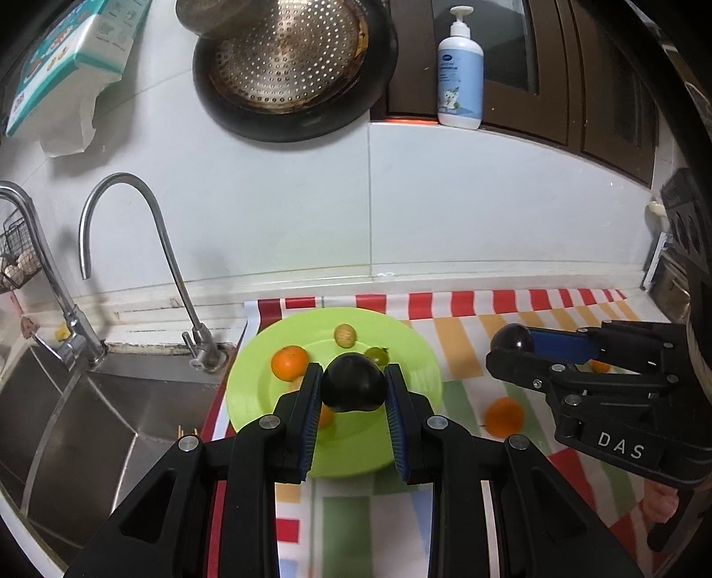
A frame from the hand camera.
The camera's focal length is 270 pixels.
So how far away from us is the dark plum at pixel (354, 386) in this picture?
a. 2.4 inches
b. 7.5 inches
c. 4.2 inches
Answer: c
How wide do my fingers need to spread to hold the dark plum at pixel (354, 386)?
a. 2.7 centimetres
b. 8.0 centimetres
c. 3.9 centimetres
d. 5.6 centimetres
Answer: a
